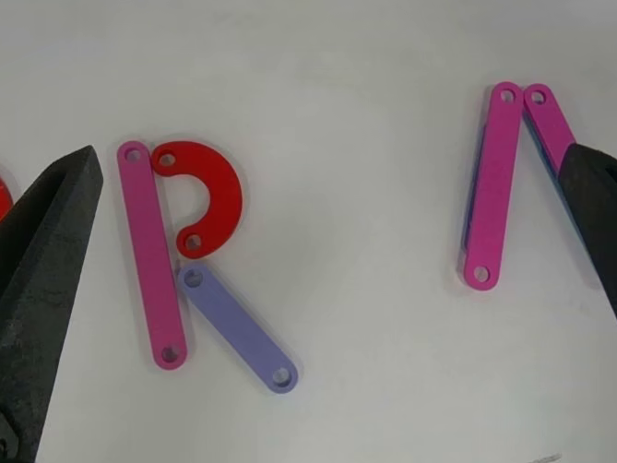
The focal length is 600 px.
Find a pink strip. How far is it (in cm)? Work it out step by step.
Pixel: (145, 218)
Edge pixels: (131, 141), (172, 368)
Size in the image = sqrt((172 - 131)**2 + (368 - 141)**2) = 231 px
Real size ~ 13.0 cm
Distance from the camera = focal length * real size / size in the image = 600 * 13.0 / 231 = 33.8 cm
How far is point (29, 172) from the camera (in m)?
0.342
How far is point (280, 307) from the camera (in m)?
0.334
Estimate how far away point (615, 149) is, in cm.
38.1
